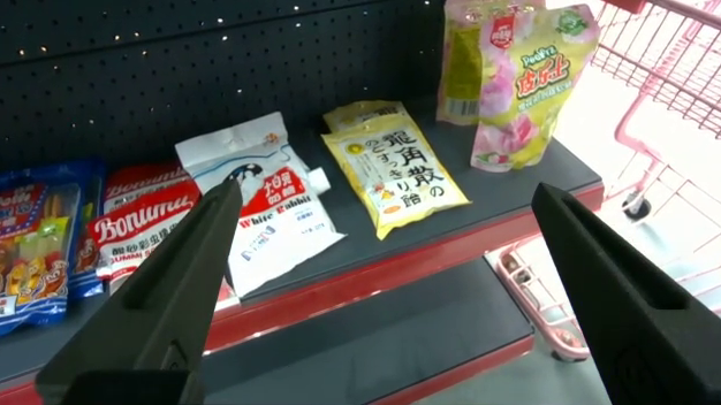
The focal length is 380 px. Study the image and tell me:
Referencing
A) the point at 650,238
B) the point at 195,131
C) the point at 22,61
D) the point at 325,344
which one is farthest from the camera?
the point at 650,238

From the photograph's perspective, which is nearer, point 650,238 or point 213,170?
point 213,170

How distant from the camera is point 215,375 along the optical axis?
70.4cm

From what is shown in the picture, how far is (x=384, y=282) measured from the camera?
1.488ft

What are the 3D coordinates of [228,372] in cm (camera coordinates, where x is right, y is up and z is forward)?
(-25.0, -32.2, 70.9)

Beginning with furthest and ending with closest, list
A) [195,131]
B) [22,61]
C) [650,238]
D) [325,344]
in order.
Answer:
[650,238] > [325,344] > [195,131] > [22,61]

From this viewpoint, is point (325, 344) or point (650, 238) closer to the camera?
point (325, 344)

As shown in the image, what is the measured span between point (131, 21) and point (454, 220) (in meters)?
0.44

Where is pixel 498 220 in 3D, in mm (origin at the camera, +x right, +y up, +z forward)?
(175, -23, 482)

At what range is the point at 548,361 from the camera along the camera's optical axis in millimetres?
813

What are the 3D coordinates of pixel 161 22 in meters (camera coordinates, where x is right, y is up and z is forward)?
(-0.232, 0.210, 0.445)

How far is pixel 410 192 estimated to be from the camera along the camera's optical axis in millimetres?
474

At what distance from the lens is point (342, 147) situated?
1.710 feet

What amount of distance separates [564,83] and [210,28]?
447 mm

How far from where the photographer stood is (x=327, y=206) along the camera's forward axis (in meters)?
0.48

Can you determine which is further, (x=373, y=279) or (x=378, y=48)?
(x=378, y=48)

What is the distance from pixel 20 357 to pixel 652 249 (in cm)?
130.3

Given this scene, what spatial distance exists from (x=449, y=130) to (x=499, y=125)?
4.44 inches

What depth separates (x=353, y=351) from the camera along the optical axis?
74.0 centimetres

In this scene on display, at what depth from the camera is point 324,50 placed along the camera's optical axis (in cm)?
54.2

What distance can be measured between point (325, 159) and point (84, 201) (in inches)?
12.29

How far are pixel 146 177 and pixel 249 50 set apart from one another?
221 mm

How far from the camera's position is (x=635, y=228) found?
3.449 feet
